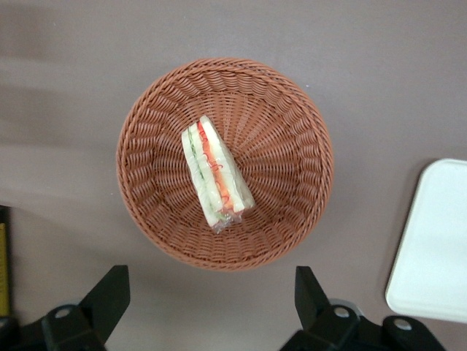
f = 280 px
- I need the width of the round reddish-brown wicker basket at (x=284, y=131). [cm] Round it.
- 29cm
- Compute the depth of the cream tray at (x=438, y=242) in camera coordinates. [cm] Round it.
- 45cm
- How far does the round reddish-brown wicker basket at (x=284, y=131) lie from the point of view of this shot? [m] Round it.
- 0.40m
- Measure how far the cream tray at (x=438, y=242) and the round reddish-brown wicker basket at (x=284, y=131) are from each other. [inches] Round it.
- 12in
